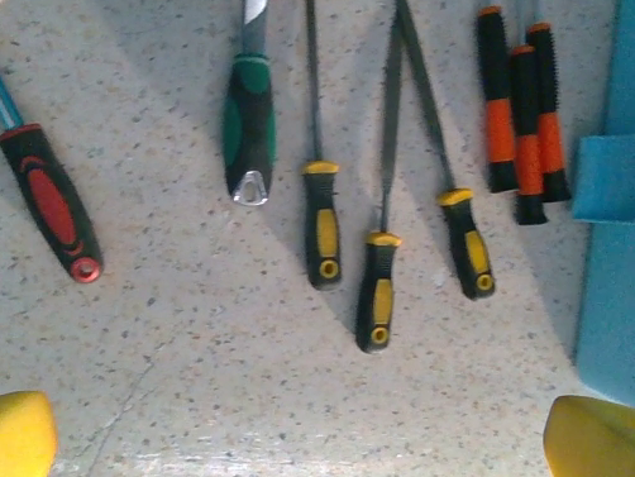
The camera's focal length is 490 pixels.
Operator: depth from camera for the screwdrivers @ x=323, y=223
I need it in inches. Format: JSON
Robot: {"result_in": 9.0}
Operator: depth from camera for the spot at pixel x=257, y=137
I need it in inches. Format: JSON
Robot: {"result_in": 8.3}
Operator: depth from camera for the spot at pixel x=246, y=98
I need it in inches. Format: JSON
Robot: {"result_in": 8.3}
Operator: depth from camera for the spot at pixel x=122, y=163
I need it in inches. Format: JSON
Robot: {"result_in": 8.3}
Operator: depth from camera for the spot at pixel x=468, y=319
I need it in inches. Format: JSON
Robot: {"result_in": 11.0}
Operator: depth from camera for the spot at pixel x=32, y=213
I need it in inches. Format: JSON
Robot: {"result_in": 7.5}
